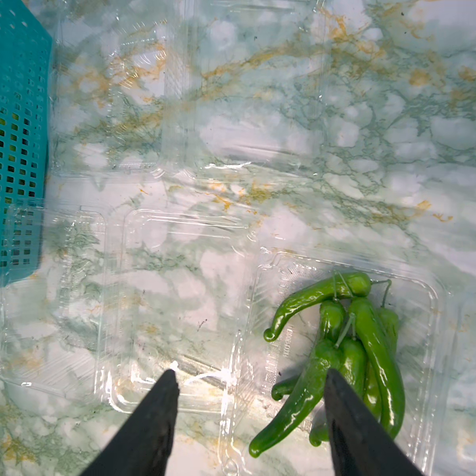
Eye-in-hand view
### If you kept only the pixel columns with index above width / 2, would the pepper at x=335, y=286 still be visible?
Yes

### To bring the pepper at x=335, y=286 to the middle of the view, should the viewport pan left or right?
Right

